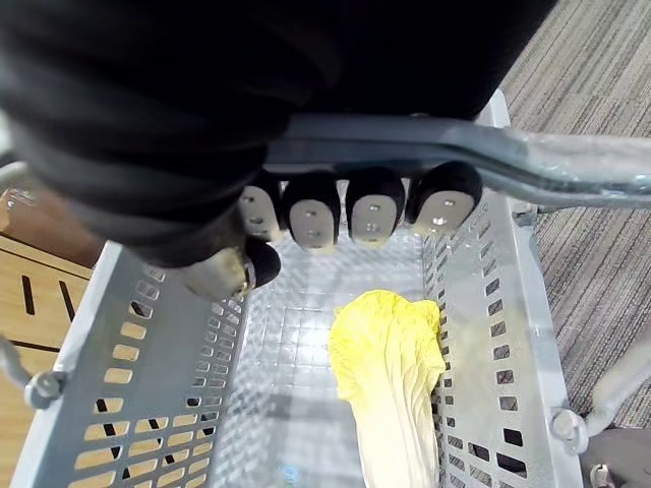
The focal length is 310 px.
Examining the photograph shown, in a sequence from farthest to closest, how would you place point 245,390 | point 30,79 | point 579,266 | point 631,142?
point 579,266, point 245,390, point 631,142, point 30,79

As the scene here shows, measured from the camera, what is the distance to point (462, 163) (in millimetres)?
76

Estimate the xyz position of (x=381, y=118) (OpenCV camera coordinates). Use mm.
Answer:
(15, -32, 72)

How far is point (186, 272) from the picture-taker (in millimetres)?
80

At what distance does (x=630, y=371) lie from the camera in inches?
4.64

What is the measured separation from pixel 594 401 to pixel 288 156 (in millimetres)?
158

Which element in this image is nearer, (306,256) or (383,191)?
(383,191)

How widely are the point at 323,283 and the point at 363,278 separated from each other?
0.157 ft

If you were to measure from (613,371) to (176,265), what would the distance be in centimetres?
17.1

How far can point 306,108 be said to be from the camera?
7.0 centimetres

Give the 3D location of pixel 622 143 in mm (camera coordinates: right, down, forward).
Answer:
(72, -27, 72)

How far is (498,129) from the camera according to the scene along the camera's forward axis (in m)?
0.073

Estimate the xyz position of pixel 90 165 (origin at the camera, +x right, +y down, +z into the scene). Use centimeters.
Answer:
(-3.7, -1.5, 4.9)

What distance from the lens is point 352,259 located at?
37.6cm

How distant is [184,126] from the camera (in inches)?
1.89

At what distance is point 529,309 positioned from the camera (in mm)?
140

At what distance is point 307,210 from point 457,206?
40 mm

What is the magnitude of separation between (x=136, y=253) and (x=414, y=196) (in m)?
0.072

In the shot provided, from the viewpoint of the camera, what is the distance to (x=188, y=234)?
65mm

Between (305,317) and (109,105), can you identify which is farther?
(305,317)

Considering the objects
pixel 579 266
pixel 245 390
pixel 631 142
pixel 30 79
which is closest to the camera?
pixel 30 79

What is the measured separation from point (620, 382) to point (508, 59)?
13.5 centimetres
